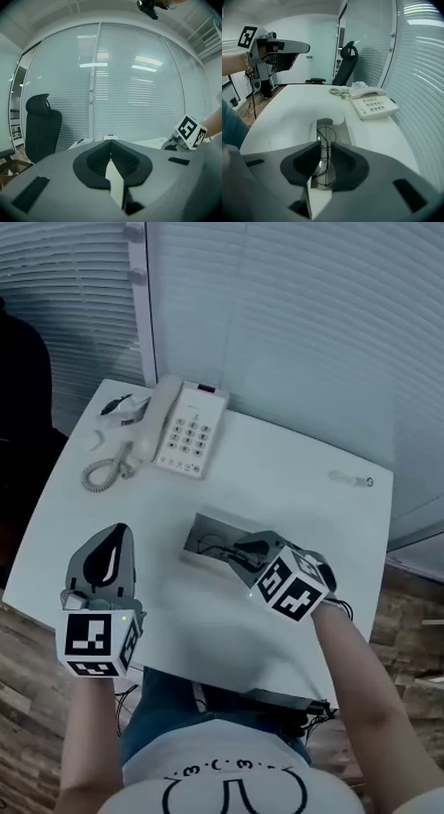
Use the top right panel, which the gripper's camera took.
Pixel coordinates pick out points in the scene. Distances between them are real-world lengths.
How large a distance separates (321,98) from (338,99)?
0.279ft

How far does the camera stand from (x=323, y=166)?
11.6 cm

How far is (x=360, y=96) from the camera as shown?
0.29 meters

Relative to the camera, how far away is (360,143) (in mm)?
167

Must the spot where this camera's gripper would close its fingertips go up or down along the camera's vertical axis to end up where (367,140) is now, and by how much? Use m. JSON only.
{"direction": "down", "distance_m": 0.035}

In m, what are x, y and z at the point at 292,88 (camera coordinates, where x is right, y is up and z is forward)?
(-0.263, 0.147, 0.363)

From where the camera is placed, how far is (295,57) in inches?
5.42

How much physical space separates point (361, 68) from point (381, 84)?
1.079 feet

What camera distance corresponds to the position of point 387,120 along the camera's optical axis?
24.6 cm

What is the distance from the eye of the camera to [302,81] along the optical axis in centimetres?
219.9

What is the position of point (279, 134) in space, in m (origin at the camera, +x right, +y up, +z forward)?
(-0.151, -0.068, 0.147)

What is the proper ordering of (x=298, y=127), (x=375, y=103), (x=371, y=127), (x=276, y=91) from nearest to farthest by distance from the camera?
(x=298, y=127), (x=371, y=127), (x=375, y=103), (x=276, y=91)

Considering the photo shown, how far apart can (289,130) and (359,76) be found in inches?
29.22

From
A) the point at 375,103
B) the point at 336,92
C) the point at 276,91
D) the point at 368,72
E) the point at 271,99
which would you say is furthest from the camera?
the point at 276,91

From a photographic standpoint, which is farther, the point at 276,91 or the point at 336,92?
the point at 276,91

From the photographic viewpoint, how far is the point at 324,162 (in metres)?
0.12

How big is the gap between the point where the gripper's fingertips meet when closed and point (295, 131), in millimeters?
110

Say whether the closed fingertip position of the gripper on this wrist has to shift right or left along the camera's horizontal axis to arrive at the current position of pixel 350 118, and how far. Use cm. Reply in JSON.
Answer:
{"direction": "right", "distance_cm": 7.6}

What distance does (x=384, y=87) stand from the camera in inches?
13.54

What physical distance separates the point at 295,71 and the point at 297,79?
0.31 meters

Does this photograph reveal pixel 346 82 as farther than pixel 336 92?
Yes

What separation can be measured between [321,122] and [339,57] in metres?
2.38

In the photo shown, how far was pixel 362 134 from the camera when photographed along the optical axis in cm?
18.8

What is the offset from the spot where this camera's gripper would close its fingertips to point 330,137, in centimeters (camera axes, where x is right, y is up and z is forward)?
(0.7, -2.1, 6.7)

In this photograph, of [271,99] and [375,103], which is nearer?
[375,103]

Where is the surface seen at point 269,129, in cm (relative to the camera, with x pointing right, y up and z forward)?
(-19.9, -5.8, 14.8)

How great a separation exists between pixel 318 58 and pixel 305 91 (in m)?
2.16
